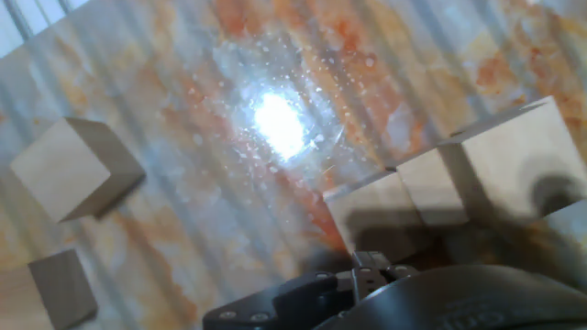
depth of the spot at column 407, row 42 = 362 millimeters
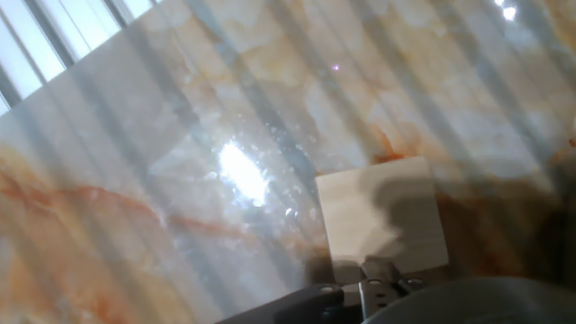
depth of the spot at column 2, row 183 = 309 millimeters
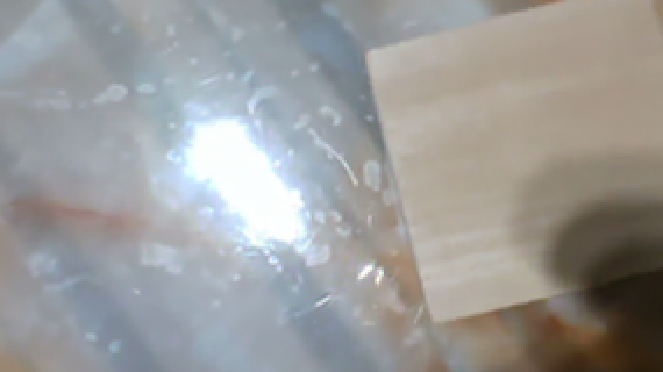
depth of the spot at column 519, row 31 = 216 millimeters
